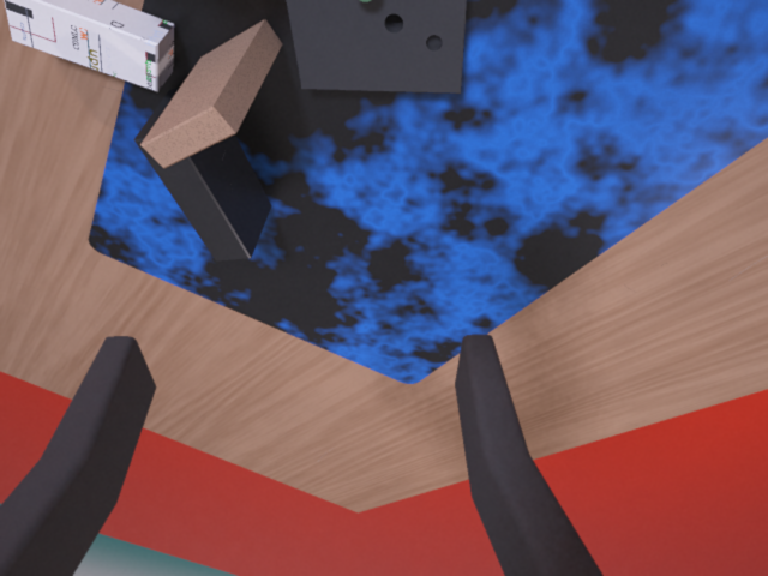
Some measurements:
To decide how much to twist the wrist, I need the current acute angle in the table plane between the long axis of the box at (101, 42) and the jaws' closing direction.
~17 degrees.
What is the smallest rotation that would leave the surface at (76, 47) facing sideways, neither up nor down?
~90 degrees.
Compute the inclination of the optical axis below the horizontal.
~40 degrees.
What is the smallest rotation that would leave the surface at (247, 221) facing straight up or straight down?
~90 degrees.
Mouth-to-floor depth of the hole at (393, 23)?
~9 millimeters.
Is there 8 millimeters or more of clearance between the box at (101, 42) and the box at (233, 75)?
Yes.
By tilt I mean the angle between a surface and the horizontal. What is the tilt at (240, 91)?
~90 degrees.
